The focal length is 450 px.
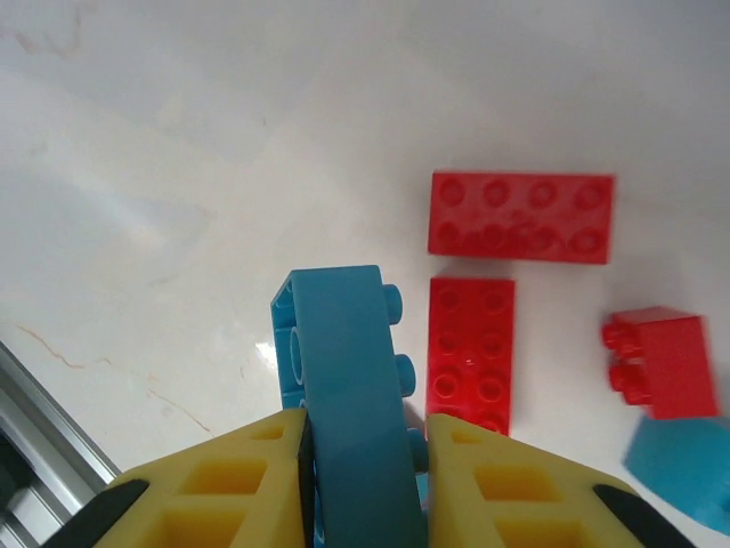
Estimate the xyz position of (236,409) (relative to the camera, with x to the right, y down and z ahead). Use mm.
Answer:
(-60, 65, 214)

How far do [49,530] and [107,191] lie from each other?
0.191 meters

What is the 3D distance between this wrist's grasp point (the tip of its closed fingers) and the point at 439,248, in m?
0.092

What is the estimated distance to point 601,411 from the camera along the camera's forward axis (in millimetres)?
174

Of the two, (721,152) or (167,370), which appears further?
(167,370)

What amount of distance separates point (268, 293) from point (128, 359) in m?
0.087

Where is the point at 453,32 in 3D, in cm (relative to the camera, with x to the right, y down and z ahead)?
(3.7, -10.0, 18.4)

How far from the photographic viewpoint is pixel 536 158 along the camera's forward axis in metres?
0.177

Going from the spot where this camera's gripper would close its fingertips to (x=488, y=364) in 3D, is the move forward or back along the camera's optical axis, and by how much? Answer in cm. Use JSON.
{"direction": "forward", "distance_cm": 7.2}

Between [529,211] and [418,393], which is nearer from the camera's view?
[529,211]

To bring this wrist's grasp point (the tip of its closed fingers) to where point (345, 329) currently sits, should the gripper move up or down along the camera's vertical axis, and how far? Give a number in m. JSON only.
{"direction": "up", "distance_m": 0.023}

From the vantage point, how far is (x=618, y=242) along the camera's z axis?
171 millimetres

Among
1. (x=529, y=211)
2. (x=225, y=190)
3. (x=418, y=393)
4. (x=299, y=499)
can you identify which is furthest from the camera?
(x=225, y=190)

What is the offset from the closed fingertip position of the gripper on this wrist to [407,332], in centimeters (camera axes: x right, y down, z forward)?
(1.8, -0.9, 9.8)

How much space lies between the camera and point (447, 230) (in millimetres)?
169

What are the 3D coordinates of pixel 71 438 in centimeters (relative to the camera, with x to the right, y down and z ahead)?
(-15.8, 9.0, 24.1)

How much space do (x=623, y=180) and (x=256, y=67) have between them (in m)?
0.164

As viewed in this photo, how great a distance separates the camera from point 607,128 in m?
0.170

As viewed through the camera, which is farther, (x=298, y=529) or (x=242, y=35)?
(x=242, y=35)

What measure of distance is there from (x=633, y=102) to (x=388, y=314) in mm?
141

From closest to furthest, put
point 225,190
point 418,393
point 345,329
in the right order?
point 345,329 < point 418,393 < point 225,190

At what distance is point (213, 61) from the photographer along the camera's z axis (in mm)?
211

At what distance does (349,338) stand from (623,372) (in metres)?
0.116

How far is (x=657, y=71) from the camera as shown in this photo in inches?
6.52

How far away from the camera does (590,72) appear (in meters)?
0.171

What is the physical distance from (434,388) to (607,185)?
9.5 centimetres

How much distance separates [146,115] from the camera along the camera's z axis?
0.221 m
